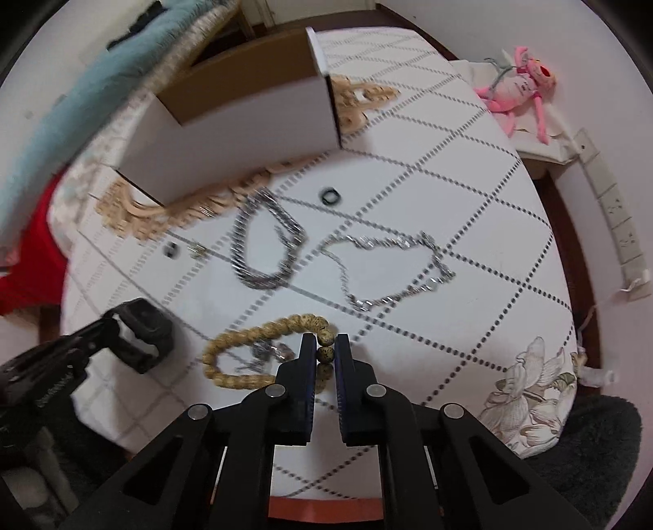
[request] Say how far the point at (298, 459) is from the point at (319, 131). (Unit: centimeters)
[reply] 22.0
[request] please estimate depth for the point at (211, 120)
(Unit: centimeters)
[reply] 12.8
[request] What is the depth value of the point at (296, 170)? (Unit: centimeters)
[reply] 17.9
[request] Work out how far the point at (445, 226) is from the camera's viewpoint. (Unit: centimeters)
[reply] 14.8
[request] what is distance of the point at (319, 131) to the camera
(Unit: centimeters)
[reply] 15.8
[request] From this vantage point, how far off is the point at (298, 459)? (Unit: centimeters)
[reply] 12.5
